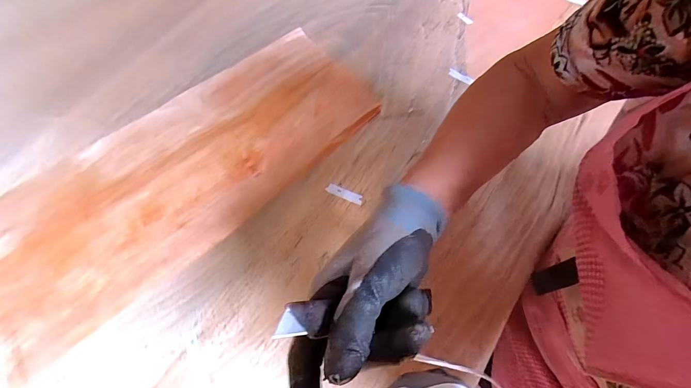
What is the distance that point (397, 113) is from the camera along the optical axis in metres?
0.51

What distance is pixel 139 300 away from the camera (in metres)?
0.39

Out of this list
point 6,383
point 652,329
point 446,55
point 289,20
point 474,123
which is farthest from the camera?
point 289,20

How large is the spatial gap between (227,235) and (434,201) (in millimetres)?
284

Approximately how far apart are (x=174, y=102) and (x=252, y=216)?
236 mm

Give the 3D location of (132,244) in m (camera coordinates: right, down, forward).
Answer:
(-0.272, 0.065, 0.421)

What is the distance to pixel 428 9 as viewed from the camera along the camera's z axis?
593 millimetres

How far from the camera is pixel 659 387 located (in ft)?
0.60

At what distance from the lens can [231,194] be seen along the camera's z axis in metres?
0.45

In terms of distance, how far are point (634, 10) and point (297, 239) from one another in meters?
0.37

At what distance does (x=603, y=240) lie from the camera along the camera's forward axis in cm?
24.9

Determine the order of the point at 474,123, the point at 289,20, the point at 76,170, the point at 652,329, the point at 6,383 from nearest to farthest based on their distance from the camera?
the point at 652,329
the point at 474,123
the point at 6,383
the point at 76,170
the point at 289,20

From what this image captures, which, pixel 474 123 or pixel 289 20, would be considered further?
pixel 289 20

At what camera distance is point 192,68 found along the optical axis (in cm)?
55.7

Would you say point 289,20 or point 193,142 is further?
point 289,20

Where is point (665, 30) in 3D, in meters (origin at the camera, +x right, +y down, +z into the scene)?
(0.200, -0.103, 0.206)

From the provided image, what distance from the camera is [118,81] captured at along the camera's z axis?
533 mm

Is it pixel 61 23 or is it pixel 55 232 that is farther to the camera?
pixel 61 23

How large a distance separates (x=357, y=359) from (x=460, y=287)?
0.28 m

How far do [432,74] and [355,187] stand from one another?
0.25 metres

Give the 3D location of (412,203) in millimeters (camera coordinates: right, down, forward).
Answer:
(50, 7, 246)

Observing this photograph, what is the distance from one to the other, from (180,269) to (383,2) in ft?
1.91

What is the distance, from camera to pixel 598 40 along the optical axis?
0.24 m
